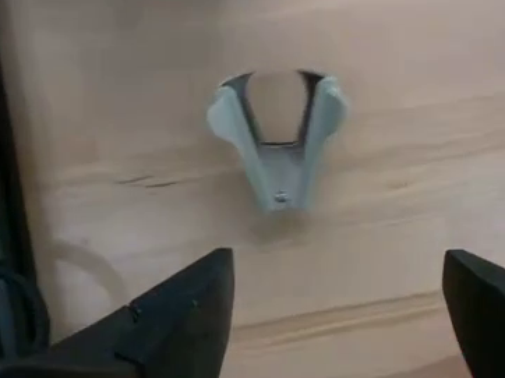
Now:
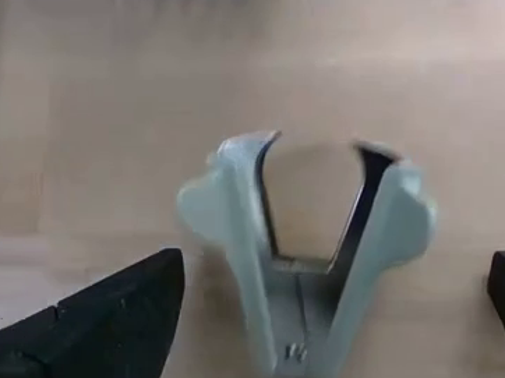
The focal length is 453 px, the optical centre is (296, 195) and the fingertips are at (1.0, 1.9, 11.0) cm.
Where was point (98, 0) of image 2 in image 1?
out of view
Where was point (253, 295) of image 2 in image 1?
[253, 168]
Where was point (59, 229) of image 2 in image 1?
[113, 155]
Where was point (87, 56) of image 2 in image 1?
[99, 34]
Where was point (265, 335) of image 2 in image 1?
[264, 190]
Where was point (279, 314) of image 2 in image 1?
[271, 175]
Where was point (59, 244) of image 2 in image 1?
[116, 165]
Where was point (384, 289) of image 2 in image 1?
[327, 152]
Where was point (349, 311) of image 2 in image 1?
[309, 168]
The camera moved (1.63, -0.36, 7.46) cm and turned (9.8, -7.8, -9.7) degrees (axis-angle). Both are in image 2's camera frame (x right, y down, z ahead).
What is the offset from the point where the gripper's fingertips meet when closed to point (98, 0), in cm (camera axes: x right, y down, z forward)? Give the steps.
Same point in image 1: out of view, so can't triangulate
Depth by eye ~ 13.6 cm
Right of the camera = (x - centre x) * depth / focal length = (98 - 296) * 13.6 / 453 = -5.9 cm
Down from the camera = (y - centre y) * depth / focal length = (0 - 195) * 13.6 / 453 = -5.9 cm
Offset = (right, down, depth) - fingertips = (-5.9, -5.9, 13.6) - (1.0, 1.9, 11.0) = (-6.9, -7.8, 2.6) cm
If I closed now, would that point be between the fingertips? no
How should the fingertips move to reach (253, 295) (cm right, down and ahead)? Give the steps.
Same point in image 1: (253, 168)
Lens distortion: small
With the camera's turn undone = (253, 168) rotated by (-9.8, 7.8, 9.7) degrees = (313, 244)
Shift in x = 313 - 253 = 60 px
Pixels from centre = 313 - 296 = 17 px
Depth = (focal length * move right - pixels from centre * move ahead) / shift = (453 * 1.63 - 17 * 7.46) / 60 = (738.39 - 126.82) / 60 = 611.57 / 60 = 10.2 cm
Right of the camera = (x - centre x) * depth / focal length = (253 - 296) * 10.2 / 453 = -1.0 cm
Down from the camera = (y - centre y) * depth / focal length = (295 - 195) * 10.2 / 453 = 2.3 cm
Offset = (right, down, depth) - fingertips = (-1.0, 2.3, 10.2) - (1.0, 1.9, 11.0) = (-2.0, 0.4, -0.8) cm
If I closed now, would that point be between the fingertips? yes
